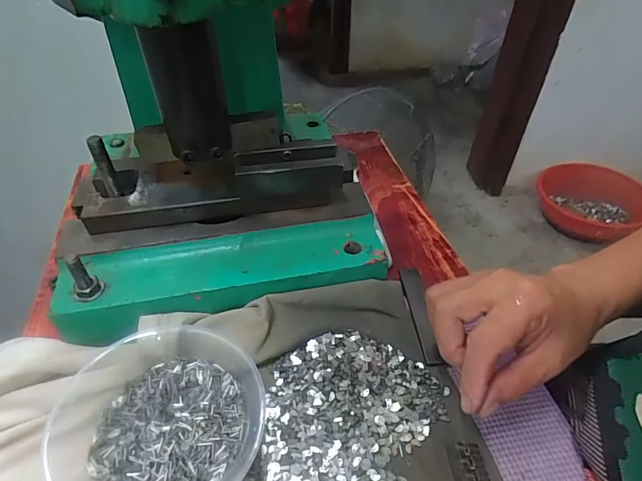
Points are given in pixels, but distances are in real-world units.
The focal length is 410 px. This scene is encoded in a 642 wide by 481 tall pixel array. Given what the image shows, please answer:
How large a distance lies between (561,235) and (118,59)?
1.571 metres

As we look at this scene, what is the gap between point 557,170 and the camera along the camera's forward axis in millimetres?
1619

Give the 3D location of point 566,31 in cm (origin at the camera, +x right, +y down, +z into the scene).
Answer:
(70.7, -60.3, 120.9)

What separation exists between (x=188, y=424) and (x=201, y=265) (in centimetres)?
11.9

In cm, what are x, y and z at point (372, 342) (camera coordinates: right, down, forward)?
(3.9, 7.8, 31.3)

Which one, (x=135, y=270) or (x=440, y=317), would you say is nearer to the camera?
(x=440, y=317)

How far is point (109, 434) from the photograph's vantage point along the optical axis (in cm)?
24.9

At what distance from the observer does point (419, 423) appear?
0.275 m

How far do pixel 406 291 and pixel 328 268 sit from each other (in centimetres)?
8.4

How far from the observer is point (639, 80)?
140.9 cm

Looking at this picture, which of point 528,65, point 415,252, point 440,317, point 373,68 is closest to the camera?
point 440,317

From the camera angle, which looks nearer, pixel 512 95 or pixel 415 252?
pixel 415 252

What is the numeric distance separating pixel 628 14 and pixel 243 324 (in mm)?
1511

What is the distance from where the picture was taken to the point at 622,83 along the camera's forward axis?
1412 millimetres

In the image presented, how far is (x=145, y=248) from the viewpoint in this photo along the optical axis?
12.61 inches

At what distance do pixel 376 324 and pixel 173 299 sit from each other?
0.158 m

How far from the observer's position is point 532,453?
26.8 cm

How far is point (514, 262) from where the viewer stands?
1430mm

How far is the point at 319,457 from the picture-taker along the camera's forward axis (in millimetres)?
256

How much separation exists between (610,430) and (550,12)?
128.3 centimetres

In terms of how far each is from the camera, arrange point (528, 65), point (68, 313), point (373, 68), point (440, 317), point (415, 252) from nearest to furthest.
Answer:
point (440, 317) < point (68, 313) < point (415, 252) < point (528, 65) < point (373, 68)

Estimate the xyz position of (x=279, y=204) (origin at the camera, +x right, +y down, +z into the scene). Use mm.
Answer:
(-36, -30, 346)

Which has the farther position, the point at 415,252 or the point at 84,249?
the point at 415,252
